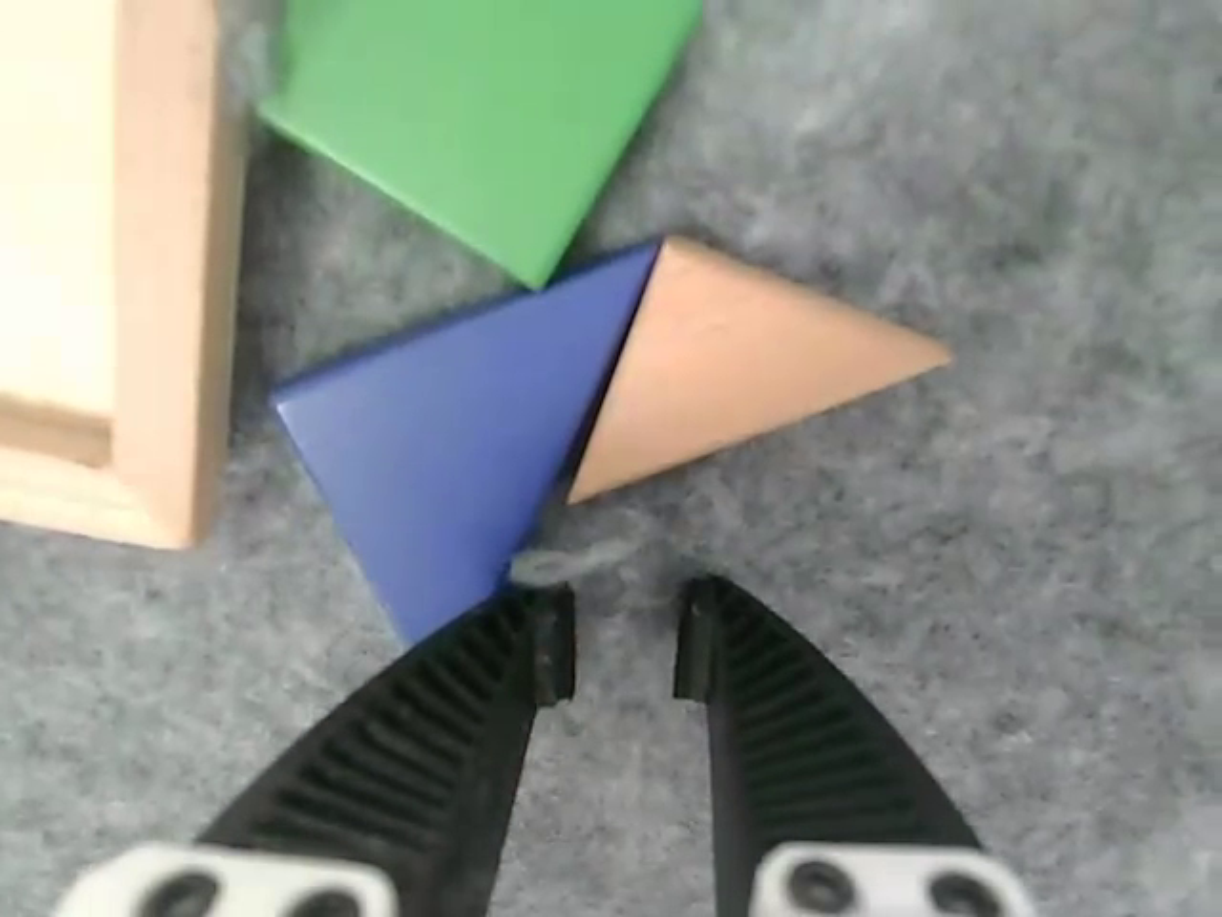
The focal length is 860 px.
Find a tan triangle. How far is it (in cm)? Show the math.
Location: (736, 363)
Edges: (691, 241), (762, 432)
Apparent span = √((762 − 691)² + (432 − 241)²) = 204 px
Physical span ≈ 2.7 cm
Depth = focal length × physical span ÷ apparent span = 860 × 2.7 ÷ 204 = 11.4 cm
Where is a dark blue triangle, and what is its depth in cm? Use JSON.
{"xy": [459, 430], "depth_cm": 11.3}
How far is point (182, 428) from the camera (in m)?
0.107
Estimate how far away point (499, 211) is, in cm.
10.1
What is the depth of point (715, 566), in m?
0.132
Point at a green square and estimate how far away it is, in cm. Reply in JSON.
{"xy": [478, 106], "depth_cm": 9.7}
